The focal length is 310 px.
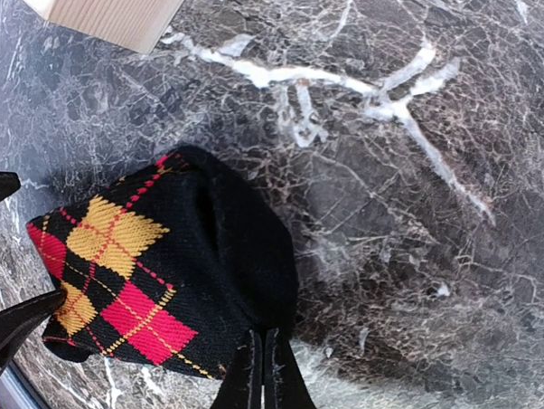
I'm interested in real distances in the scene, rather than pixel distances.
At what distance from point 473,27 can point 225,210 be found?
99mm

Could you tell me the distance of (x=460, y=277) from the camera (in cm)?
8.3

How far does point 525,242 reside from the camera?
73mm

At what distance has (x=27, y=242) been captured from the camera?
0.179 meters

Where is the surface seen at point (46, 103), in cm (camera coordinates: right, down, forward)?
(-14.3, -6.4, 15.4)

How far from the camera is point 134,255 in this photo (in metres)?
0.103

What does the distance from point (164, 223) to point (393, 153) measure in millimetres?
76

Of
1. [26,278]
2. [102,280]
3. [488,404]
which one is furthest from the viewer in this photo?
[26,278]

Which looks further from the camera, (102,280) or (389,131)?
(102,280)

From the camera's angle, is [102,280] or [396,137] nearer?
[396,137]

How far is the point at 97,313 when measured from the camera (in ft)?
0.411

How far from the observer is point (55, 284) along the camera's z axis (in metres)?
0.141

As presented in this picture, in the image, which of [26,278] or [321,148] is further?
[26,278]

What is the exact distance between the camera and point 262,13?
0.319 ft

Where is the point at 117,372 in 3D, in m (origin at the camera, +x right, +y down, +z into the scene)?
(-0.091, 0.101, 0.151)

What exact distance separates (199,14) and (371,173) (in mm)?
91

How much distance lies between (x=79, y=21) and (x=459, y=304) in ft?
0.518

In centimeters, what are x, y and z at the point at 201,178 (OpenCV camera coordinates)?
(-2.3, -0.8, 10.0)

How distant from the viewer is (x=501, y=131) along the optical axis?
0.074 meters

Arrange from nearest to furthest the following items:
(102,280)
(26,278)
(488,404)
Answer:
(488,404) → (102,280) → (26,278)

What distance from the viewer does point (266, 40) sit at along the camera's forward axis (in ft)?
0.322

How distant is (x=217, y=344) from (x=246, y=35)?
0.361 ft

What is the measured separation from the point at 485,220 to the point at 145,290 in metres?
0.118
